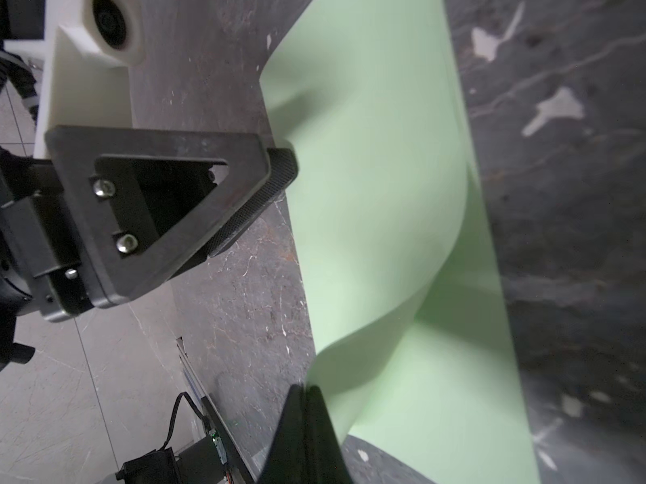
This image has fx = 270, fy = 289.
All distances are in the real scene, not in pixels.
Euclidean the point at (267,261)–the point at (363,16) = 14.3 centimeters
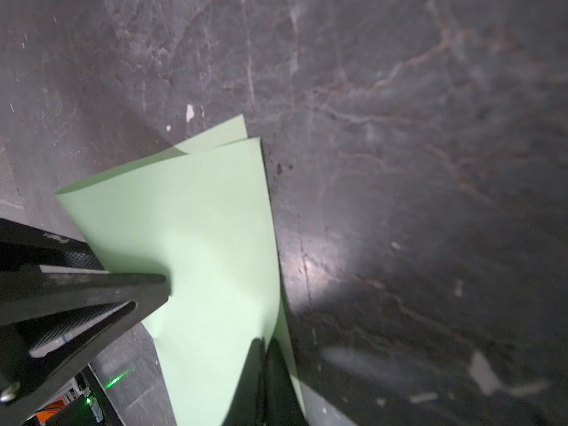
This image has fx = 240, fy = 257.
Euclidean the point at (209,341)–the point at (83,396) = 42.6 centimeters
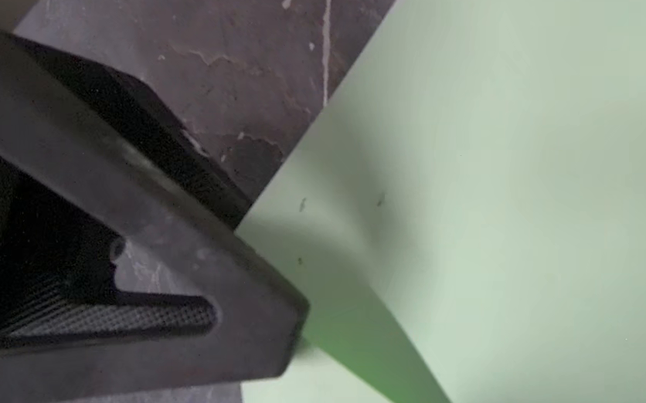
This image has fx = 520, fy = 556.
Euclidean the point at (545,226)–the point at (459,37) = 4.6 centimeters
